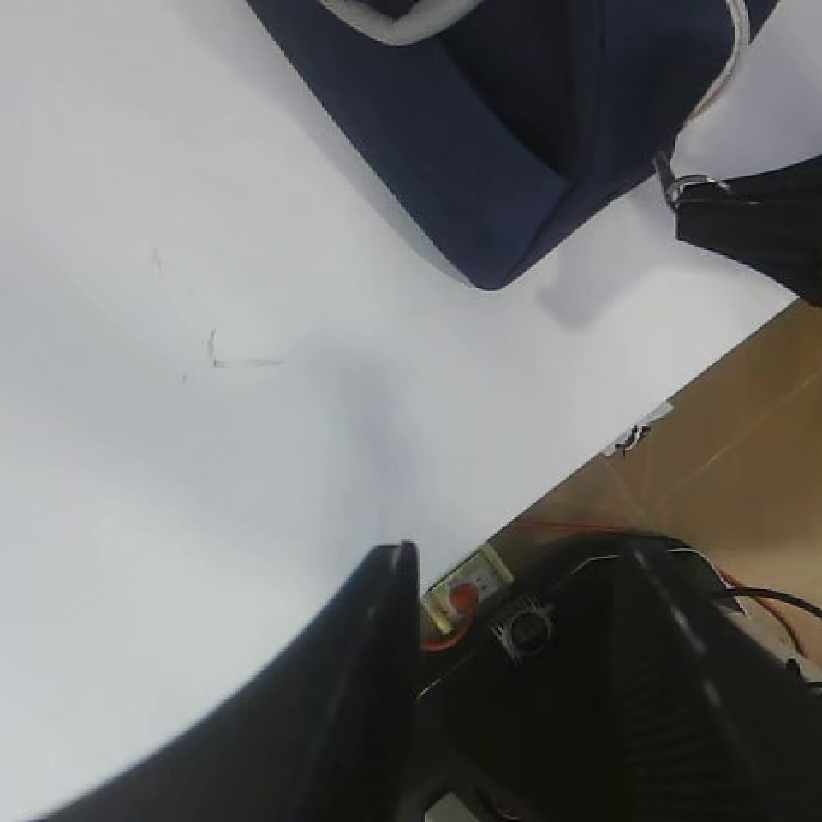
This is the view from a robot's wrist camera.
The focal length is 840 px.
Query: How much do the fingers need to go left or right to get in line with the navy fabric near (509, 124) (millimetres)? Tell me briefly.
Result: About 2 mm to the left.
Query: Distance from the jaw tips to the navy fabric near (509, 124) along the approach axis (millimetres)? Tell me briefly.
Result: Something like 246 mm.
